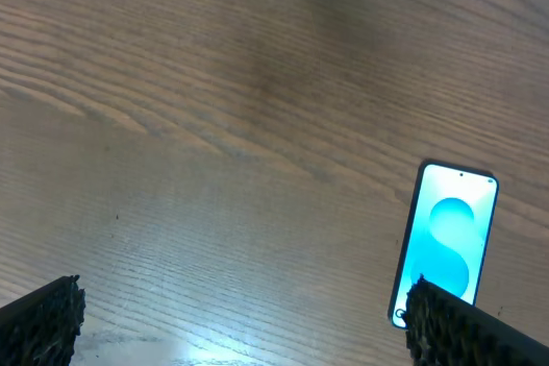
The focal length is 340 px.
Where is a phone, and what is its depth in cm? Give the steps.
Location: (451, 210)
Edges: (403, 241), (483, 258)
Apparent size = √((483 - 403)² + (258 - 241)²) = 82 px
True size ≈ 7.6 cm
Distance = focal length × true size / apparent size = 340 × 7.6 / 82 = 31.5 cm
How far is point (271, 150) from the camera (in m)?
0.319
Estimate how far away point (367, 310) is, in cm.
31.9
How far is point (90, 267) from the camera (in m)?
0.311
